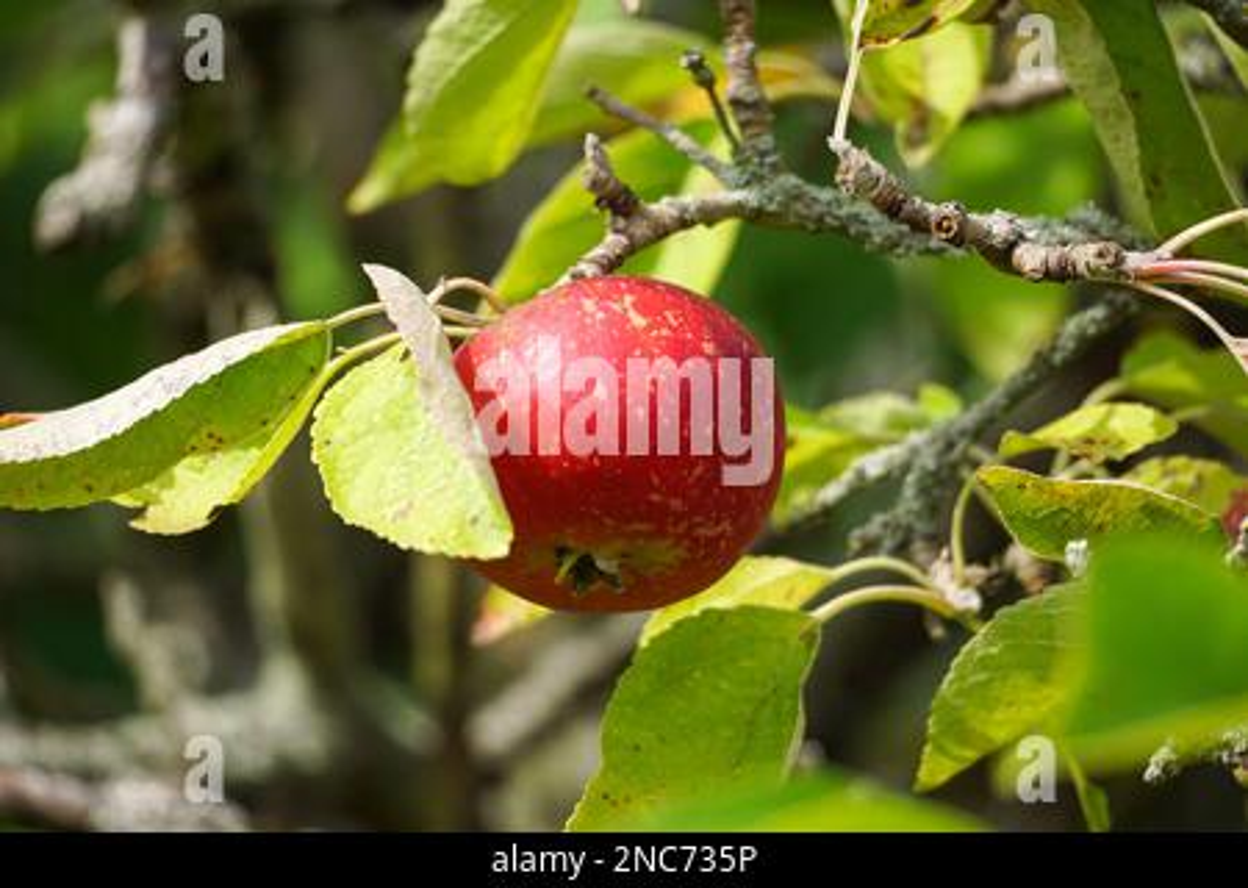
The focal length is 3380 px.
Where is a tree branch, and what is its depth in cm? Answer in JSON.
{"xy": [988, 228], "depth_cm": 71.9}
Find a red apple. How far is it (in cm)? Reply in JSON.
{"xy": [625, 442], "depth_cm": 67.4}
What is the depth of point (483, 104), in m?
0.866
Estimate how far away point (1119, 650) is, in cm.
49.3
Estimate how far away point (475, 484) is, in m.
0.636
